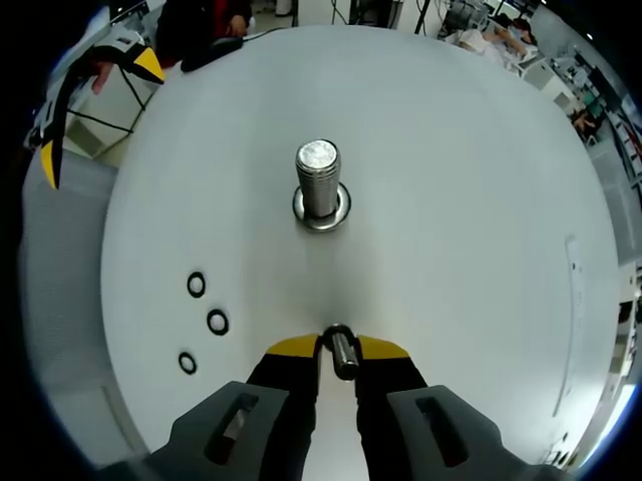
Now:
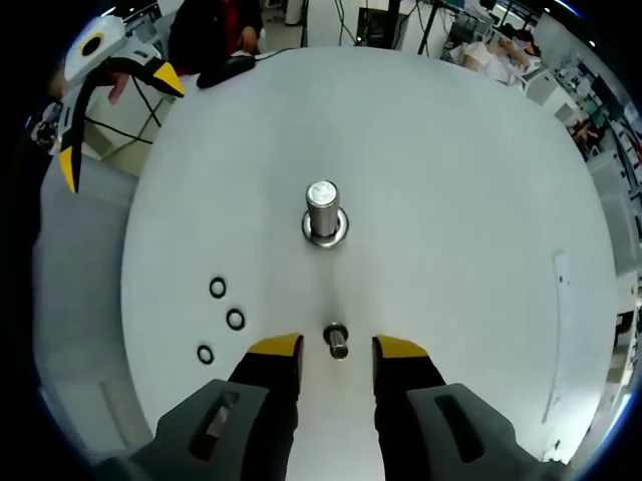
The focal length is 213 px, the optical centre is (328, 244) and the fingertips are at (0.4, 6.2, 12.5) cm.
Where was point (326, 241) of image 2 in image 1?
[324, 222]
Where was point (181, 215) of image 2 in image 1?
[159, 204]
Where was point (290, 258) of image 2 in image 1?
[279, 245]
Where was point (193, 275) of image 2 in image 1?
[170, 271]
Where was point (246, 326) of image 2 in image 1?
[230, 330]
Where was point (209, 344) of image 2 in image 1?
[190, 351]
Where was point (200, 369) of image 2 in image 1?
[183, 379]
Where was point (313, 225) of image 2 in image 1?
[307, 204]
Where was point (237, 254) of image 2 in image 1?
[217, 243]
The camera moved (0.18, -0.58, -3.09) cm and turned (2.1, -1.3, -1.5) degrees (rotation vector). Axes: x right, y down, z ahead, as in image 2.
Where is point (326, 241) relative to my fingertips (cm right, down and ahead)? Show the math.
Match in image 1: (324, 222)
Lens distortion: small
With the camera's turn undone = (324, 222) rotated by (-2.1, 1.3, 1.5) degrees = (329, 230)
Shift in y = 230 − 241 = -11 px
Pixels from centre = 230 − 244 = -14 px
Depth = (focal length × move down − pixels from centre × move ahead) ÷ shift = (213 × (-0.58) − (-14) × (-3.09)) ÷ (-11) = (-123.54 − 43.26) ÷ (-11) = -166.8 ÷ (-11) = 15.2 cm
Right of the camera = (x − centre x) × depth ÷ focal length = (326 − 328) × 15.2 ÷ 213 = -0.1 cm
Down from the camera = (y − centre y) × depth ÷ focal length = (241 − 244) × 15.2 ÷ 213 = -0.2 cm
Offset = (right, down, depth) − fingertips = (-0.1, -0.2, 15.2) − (0.4, 6.2, 12.5) = (-0.5, -6.4, 2.7) cm
Between the fingers? no
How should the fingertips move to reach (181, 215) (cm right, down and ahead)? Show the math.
Match in image 1: (159, 204)
Lens distortion: too large to triangulate
Depth ≈ 18.5 cm
Right of the camera ≈ -15.5 cm
Down from the camera ≈ -3.1 cm
Offset = (right, down, depth) − fingertips = (-15.5, -3.1, 18.5) − (0.4, 6.2, 12.5) = (-15.9, -9.3, 6.0) cm
Between the fingers? no
